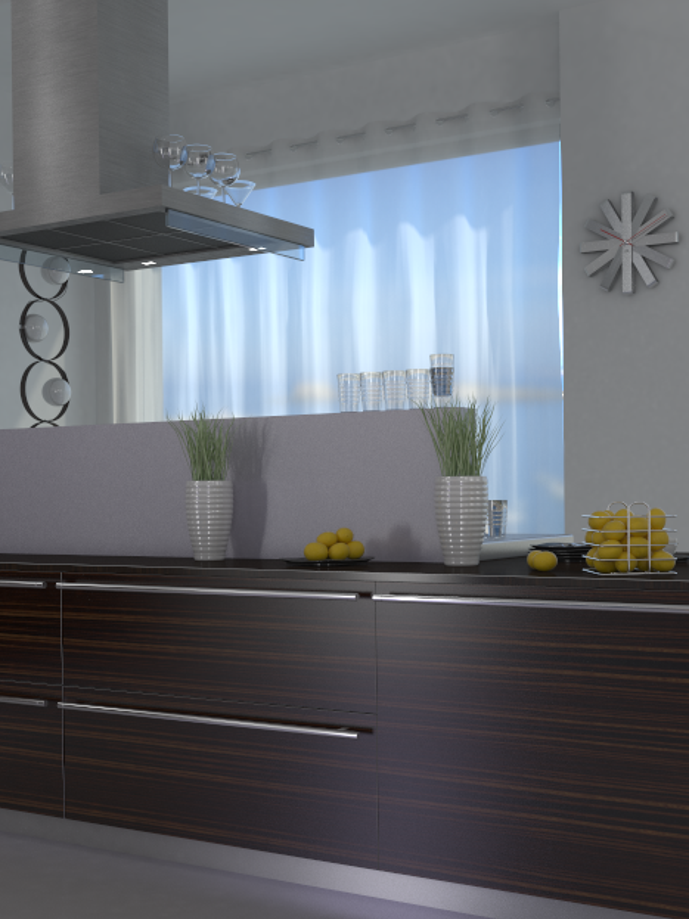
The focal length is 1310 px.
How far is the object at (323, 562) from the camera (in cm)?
372.7
